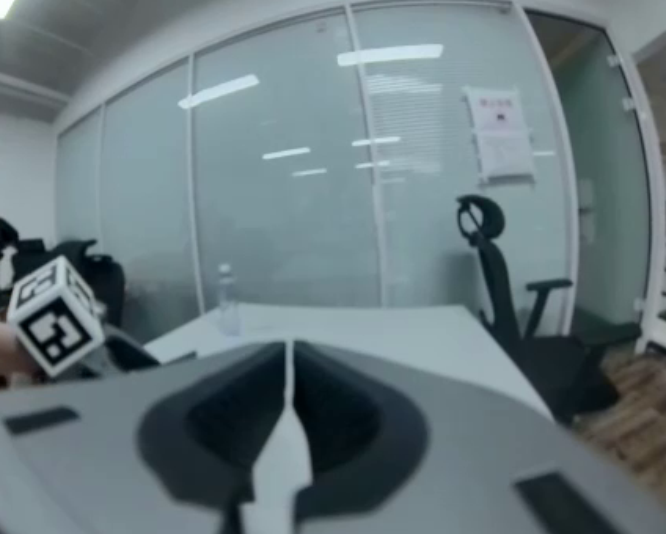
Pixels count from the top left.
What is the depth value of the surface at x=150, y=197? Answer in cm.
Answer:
128.9 centimeters
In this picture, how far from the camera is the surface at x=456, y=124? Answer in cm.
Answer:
100.8 centimeters
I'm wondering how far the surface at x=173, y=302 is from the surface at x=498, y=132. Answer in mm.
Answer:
2195 millimeters
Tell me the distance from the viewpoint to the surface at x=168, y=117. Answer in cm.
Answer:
116.1 centimeters
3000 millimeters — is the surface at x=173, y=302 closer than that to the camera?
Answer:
Yes
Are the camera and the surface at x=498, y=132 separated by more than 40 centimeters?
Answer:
Yes
